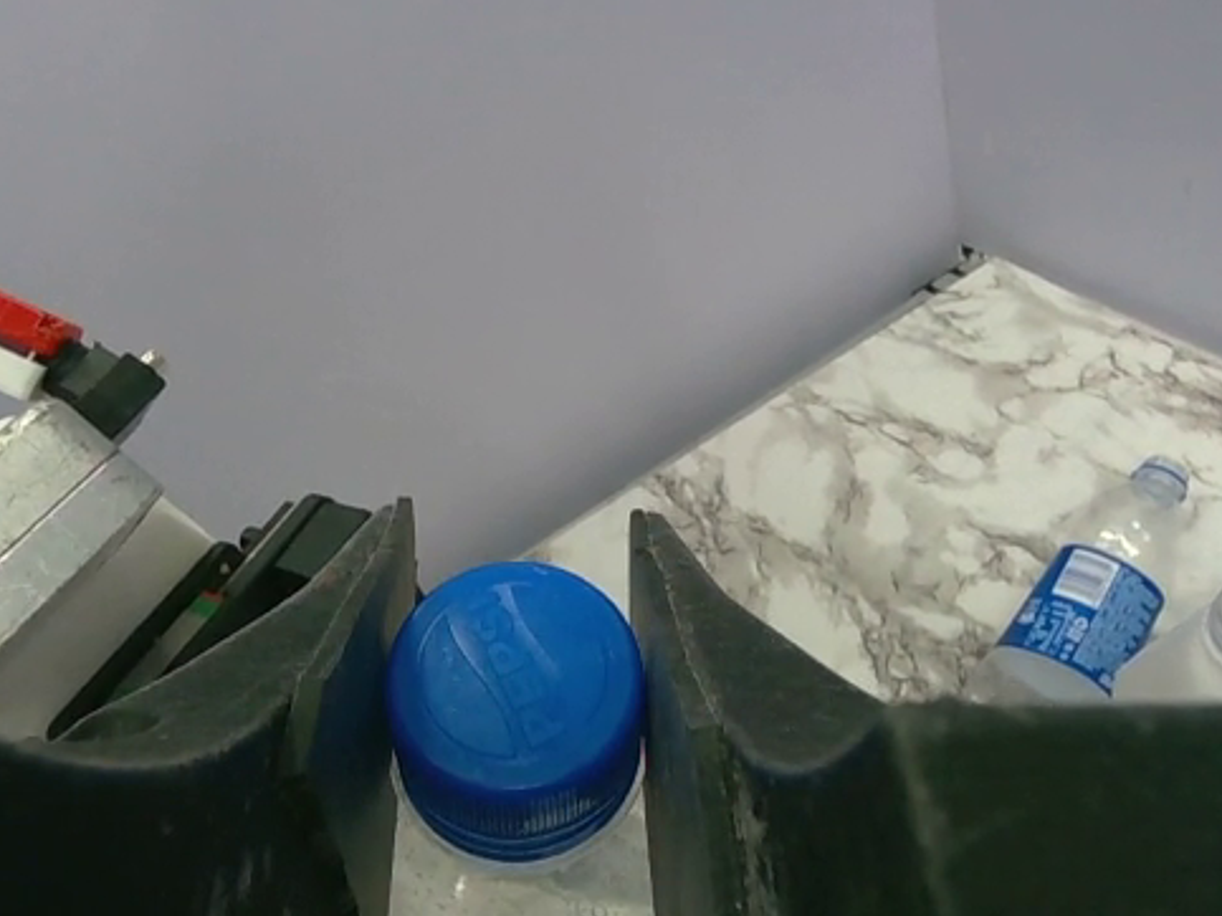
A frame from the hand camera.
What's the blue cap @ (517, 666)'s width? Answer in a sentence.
That'd be about 2.8 centimeters.
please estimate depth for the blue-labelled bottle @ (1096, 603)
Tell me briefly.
Approximately 54.9 centimeters.
